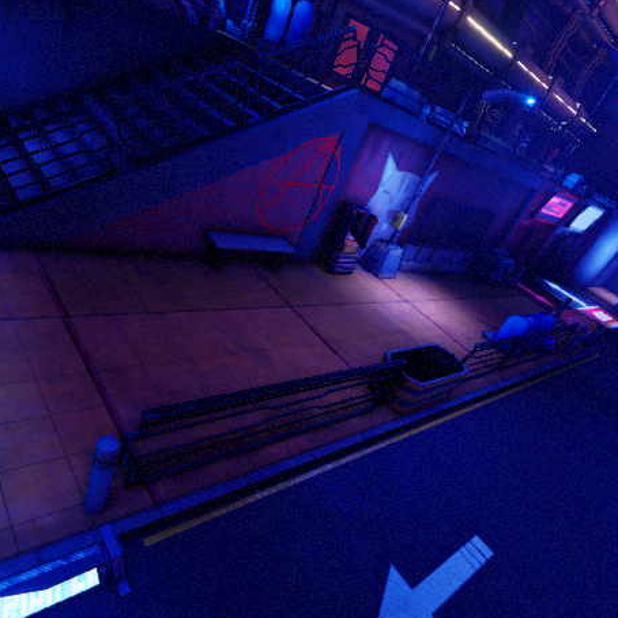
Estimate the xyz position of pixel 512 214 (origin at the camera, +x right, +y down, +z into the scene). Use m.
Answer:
(9.41, -4.24, 20.94)

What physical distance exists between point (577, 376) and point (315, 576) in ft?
44.8

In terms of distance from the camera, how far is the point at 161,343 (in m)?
7.52

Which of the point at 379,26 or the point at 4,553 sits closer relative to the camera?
the point at 4,553

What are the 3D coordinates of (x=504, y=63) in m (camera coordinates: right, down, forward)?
(9.24, -11.47, 22.23)

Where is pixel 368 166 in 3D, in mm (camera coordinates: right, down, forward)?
(1716, -4056, 13272)

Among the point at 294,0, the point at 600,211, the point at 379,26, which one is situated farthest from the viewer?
the point at 600,211

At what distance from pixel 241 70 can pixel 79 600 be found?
13675 mm

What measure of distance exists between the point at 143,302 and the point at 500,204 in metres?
16.7

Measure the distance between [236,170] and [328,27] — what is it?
12995mm

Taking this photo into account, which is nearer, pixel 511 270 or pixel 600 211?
pixel 511 270

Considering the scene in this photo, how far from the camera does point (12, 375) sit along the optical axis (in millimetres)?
5738

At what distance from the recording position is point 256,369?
7.95 m

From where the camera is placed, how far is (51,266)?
8.21 m

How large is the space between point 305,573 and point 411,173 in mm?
12674

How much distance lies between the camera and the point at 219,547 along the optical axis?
4.95m

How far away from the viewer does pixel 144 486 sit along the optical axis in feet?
16.6

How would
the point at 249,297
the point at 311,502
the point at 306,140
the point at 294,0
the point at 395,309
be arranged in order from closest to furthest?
the point at 311,502
the point at 249,297
the point at 306,140
the point at 395,309
the point at 294,0

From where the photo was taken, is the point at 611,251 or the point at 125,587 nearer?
the point at 125,587

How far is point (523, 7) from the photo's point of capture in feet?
72.8

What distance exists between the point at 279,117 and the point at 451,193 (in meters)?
8.77

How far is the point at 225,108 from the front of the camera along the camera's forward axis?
39.9ft

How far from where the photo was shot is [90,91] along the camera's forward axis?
1332cm
